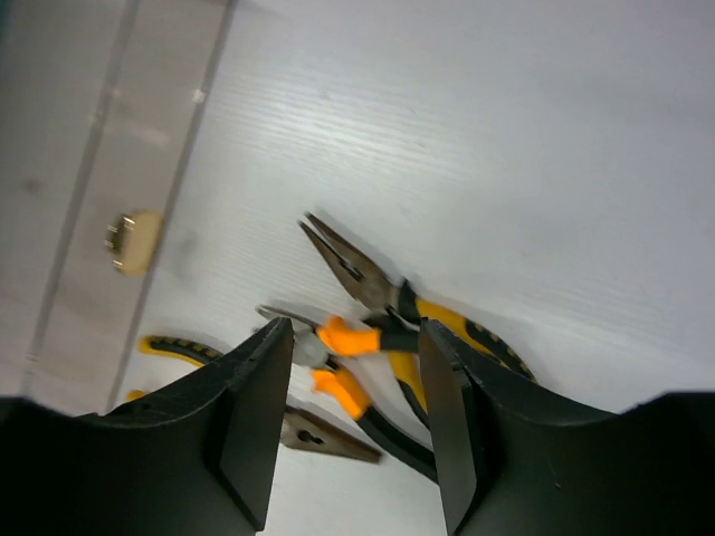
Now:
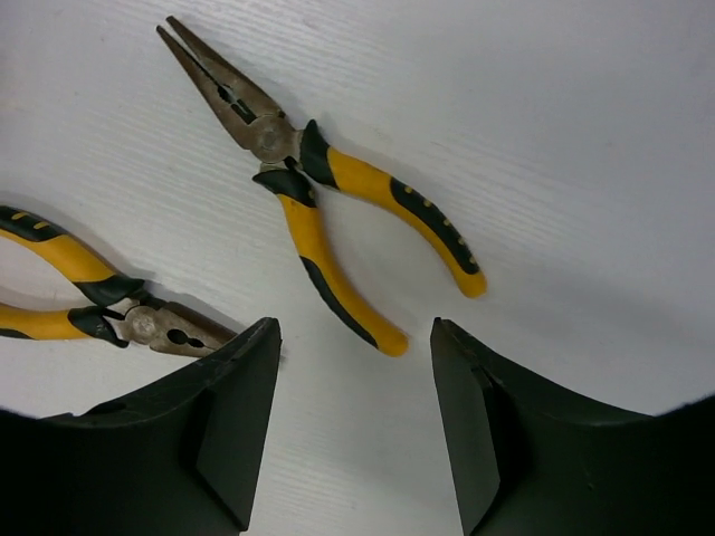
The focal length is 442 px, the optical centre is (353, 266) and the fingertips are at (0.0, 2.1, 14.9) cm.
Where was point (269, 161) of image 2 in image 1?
[374, 308]
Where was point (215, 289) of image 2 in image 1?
[333, 401]
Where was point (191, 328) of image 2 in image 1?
[316, 430]
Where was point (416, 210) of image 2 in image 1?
[486, 343]
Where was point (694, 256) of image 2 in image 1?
out of view
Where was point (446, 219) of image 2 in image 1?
[511, 350]
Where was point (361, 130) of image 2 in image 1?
[442, 282]
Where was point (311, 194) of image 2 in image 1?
[404, 332]
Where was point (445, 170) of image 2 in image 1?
[510, 310]
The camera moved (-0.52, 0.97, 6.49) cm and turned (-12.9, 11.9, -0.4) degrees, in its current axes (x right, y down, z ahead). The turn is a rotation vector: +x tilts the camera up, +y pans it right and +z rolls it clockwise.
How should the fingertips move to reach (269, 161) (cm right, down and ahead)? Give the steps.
Same point in image 1: (374, 308)
Lens distortion: small
Without the rotation = (374, 308) rotated by (12.9, -11.9, 0.4) degrees = (281, 207)
Parallax in y = 207 - 161 = 46 px
Pixels from centre = 207 - 266 = -59 px
Depth = (focal length * move down - pixels from centre * move ahead) / parallax = (442 * 0.97 - (-59) * 6.49) / 46 = (428.74 - (-382.91)) / 46 = 811.65 / 46 = 17.6 cm
Right of the camera = (x - centre x) * depth / focal length = (269 - 353) * 17.6 / 442 = -3.3 cm
Down from the camera = (y - centre y) * depth / focal length = (161 - 266) * 17.6 / 442 = -4.2 cm
Offset = (right, down, depth) - fingertips = (-3.3, -4.2, 17.6) - (0.0, 2.1, 14.9) = (-3.3, -6.3, 2.7) cm
Between the fingers? no
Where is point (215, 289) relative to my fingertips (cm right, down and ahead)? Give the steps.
Same point in image 1: (333, 401)
Lens distortion: small
Without the rotation = (333, 401) rotated by (12.9, -11.9, 0.4) degrees = (241, 299)
Parallax in x = 241 - 215 = 26 px
Pixels from centre = 241 - 353 = -112 px
Depth = (focal length * move right - pixels from centre * move ahead) / parallax = (442 * (-0.52) - (-112) * 6.49) / 26 = (-229.84 - (-726.88)) / 26 = 497.04 / 26 = 19.1 cm
Right of the camera = (x - centre x) * depth / focal length = (215 - 353) * 19.1 / 442 = -6.0 cm
Down from the camera = (y - centre y) * depth / focal length = (289 - 266) * 19.1 / 442 = 1.0 cm
Offset = (right, down, depth) - fingertips = (-6.0, 1.0, 19.1) - (0.0, 2.1, 14.9) = (-6.0, -1.1, 4.2) cm
Between the fingers? no
